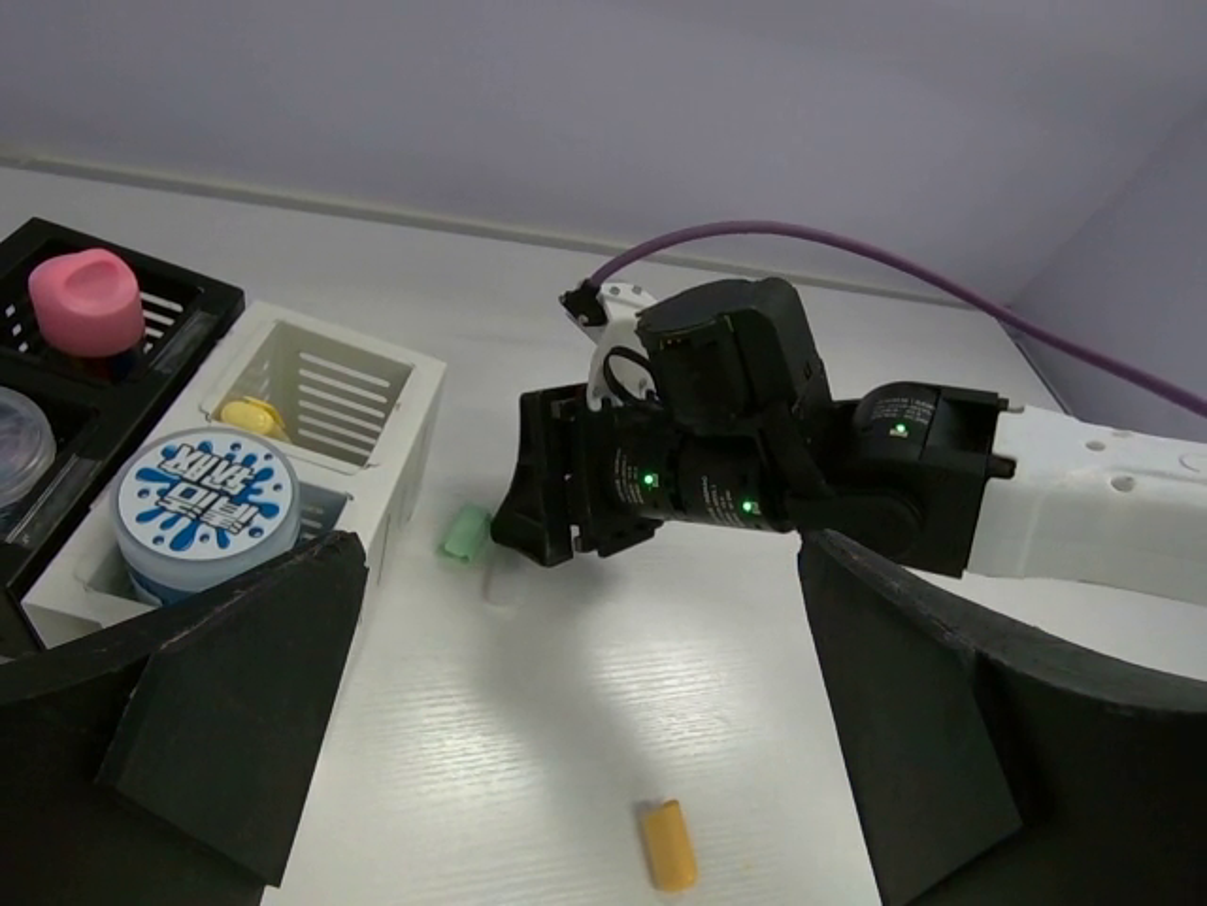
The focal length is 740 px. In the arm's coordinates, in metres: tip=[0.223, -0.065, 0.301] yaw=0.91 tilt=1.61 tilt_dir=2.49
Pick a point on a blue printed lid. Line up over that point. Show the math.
Blue printed lid: at (204, 506)
Going straight down, the gripper lands at: (409, 873)
Offset right in the picture ≈ -0.108 m
Offset up in the picture ≈ 0.081 m
Picture right, in the arm's axes = (cos(yaw), sin(yaw)) = (cos(0.91), sin(0.91)) = (0.614, 0.790)
Picture up, in the arm's axes = (-sin(yaw), cos(yaw)) = (-0.790, 0.614)
Move = offset right × picture right + offset up × picture up = -0.108 × (0.614, 0.790) + 0.081 × (-0.790, 0.614) = (-0.130, -0.036) m
Goal = tip + move = (0.223, -0.065) + (-0.130, -0.036) = (0.093, -0.101) m
Distance to move = √((-0.130)² + (-0.036)²) = 0.135 m
Lined up before the move (within 0.02 m)? 0.135 ≥ 0.02, so no
